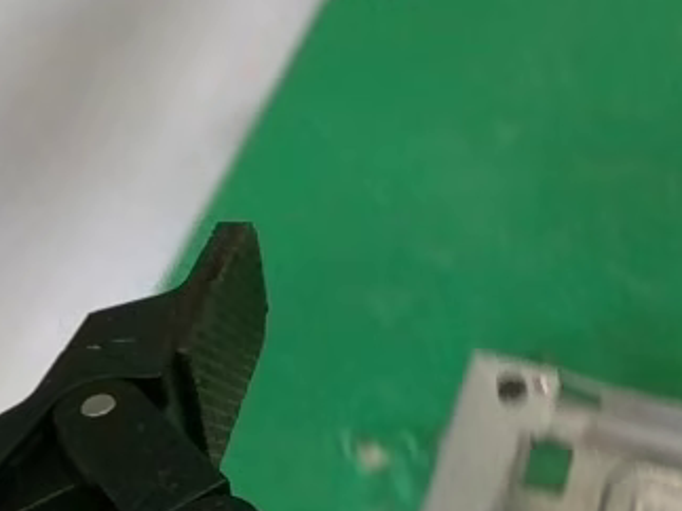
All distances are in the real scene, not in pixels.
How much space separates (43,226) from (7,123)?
6.7 cm

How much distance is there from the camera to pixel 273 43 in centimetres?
43.2

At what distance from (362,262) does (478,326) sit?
4.3 centimetres

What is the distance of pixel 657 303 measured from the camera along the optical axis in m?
0.259

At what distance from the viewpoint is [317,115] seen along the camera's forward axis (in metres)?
0.322

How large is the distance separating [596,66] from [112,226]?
0.203 m

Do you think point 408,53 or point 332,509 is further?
point 408,53

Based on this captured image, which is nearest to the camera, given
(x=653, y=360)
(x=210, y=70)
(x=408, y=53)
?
(x=653, y=360)

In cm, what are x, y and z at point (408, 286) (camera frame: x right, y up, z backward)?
(2.1, -0.9, -28.1)

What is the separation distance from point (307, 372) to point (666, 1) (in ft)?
0.593

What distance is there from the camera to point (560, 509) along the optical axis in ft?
0.775

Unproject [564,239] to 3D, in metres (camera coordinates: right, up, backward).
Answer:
(0.069, 0.005, -0.275)

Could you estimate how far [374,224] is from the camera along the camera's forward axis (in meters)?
0.295

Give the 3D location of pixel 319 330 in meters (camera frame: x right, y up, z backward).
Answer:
(-0.005, -0.022, -0.281)

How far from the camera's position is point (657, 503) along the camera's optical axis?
0.231 m

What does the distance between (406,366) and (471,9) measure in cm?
14.0

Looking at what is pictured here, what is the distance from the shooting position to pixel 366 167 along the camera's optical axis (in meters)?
0.306

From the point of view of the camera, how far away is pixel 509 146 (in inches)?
11.67

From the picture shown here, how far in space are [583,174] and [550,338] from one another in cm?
5.8

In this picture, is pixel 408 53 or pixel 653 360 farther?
pixel 408 53

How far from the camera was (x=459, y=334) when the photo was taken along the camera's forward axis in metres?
0.269

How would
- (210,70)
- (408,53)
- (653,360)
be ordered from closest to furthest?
(653,360)
(408,53)
(210,70)

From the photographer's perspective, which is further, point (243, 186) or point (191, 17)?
point (191, 17)
